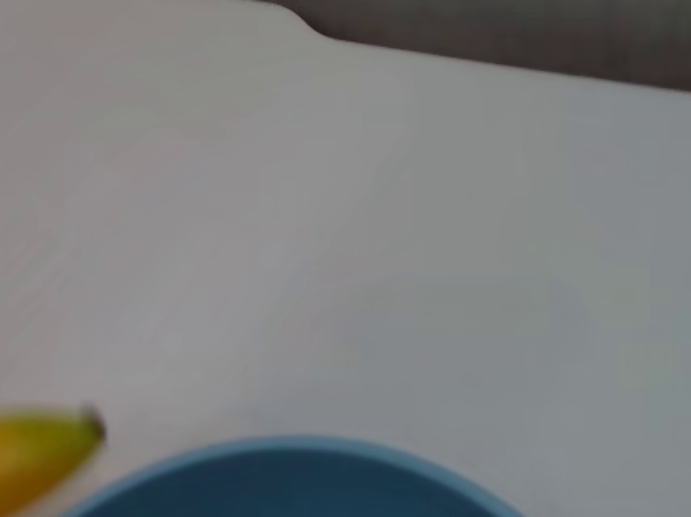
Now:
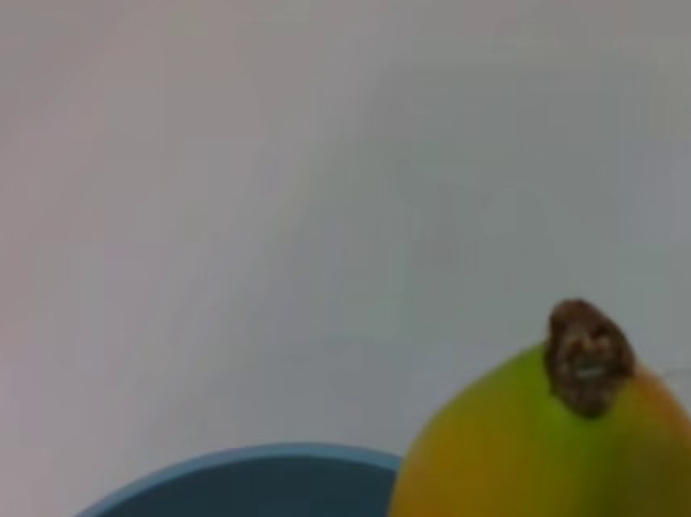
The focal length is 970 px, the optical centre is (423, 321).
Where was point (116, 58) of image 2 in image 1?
[89, 222]
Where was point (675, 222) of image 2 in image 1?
[523, 396]
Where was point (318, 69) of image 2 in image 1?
[257, 248]
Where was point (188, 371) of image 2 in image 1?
[111, 482]
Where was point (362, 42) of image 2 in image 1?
[295, 231]
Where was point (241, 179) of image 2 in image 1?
[180, 328]
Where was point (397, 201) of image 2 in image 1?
[306, 358]
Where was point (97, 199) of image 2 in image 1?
[55, 334]
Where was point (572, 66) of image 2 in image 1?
[459, 267]
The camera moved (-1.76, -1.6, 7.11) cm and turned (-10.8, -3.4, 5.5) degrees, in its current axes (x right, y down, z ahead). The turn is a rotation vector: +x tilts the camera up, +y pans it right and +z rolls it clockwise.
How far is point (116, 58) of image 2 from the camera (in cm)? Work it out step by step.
Same point in image 1: (89, 222)
Lens distortion: small
With the camera's turn undone = (89, 222) rotated by (10.8, 3.4, -5.5) degrees = (125, 66)
Shift in x = 125 - 116 = 9 px, too small to triangulate
Depth by eye ≈ 39.1 cm
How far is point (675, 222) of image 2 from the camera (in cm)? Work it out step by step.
Same point in image 1: (523, 396)
Lens distortion: small
With the camera's turn undone = (523, 396) rotated by (10.8, 3.4, -5.5) degrees = (580, 200)
Shift in x = 580 - 675 = -95 px
Pixels from centre = 580 - 423 = 157 px
Depth = (focal length · move right - pixels from centre · move ahead) / shift = (970 · (-1.76) - 157 · 7.11) / (-95) = (-1707.2 - 1116.27) / (-95) = -2823.47 / (-95) = 29.7 cm
